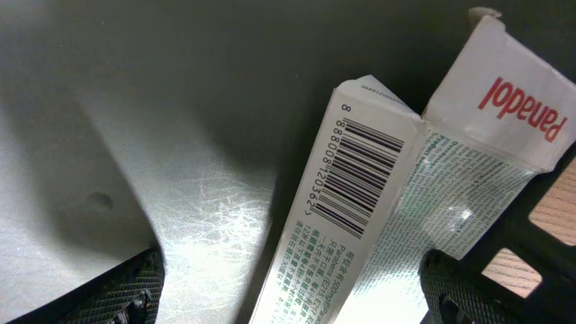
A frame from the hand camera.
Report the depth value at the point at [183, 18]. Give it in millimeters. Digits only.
68

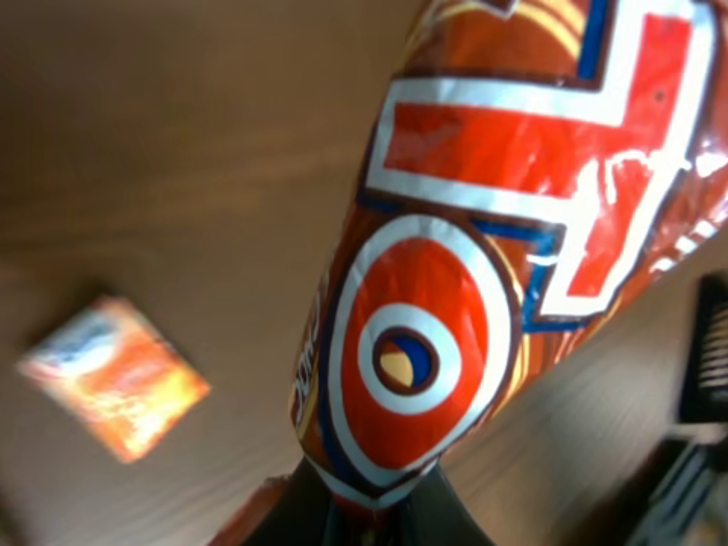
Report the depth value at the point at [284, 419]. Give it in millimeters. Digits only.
317

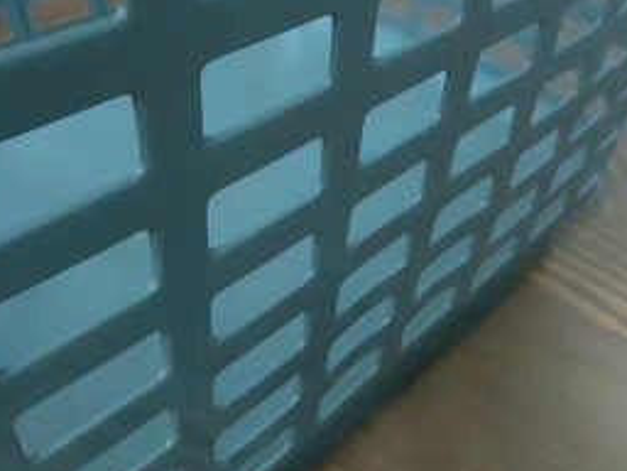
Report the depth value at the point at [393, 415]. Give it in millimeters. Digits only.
279

